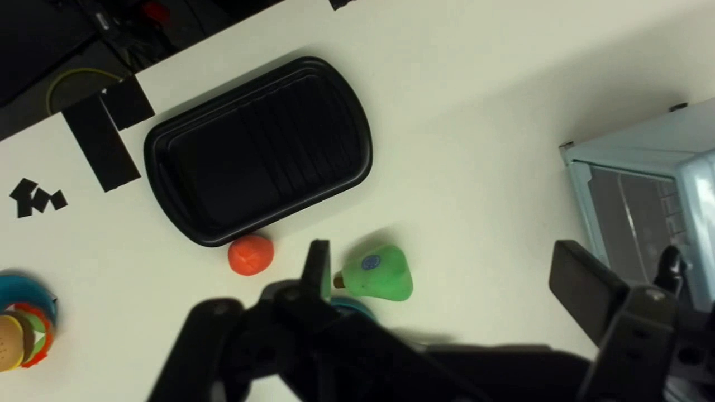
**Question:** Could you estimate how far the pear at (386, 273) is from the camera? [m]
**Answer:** Approximately 0.452 m.

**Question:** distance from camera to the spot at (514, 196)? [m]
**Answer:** Maybe 0.498 m.

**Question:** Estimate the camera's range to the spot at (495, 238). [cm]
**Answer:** I'd estimate 50.9 cm.

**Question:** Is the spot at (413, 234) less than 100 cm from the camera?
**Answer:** yes

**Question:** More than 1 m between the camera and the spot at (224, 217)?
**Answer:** no

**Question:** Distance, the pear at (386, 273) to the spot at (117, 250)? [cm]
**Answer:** ~34.0 cm

